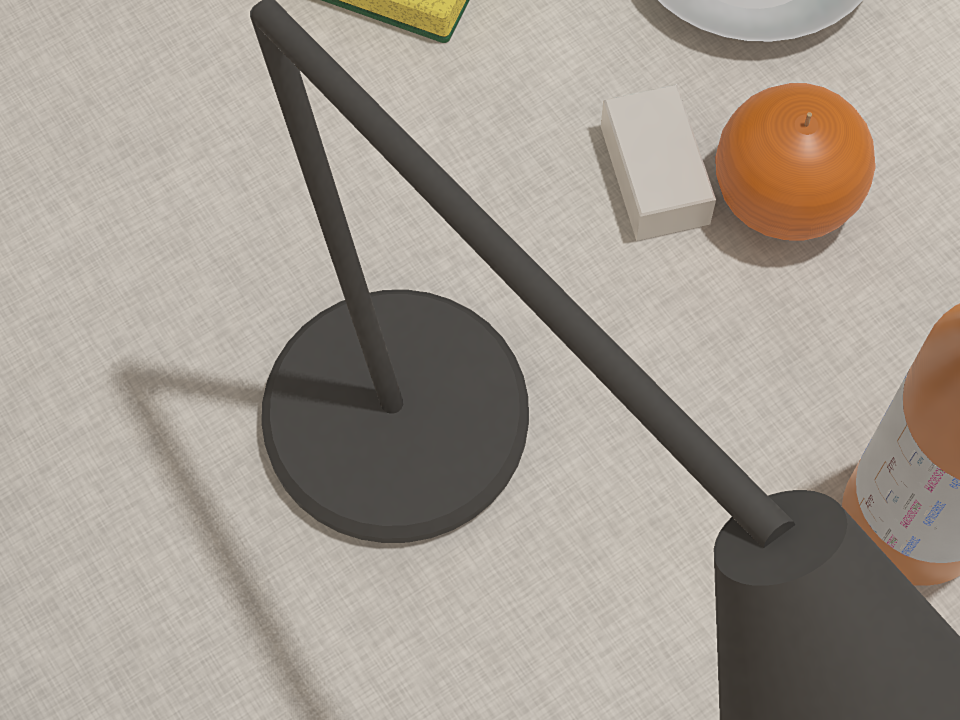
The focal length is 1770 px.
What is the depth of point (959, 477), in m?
0.760
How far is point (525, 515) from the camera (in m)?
0.915
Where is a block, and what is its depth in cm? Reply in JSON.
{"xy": [657, 162], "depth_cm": 96.1}
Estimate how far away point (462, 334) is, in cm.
93.6
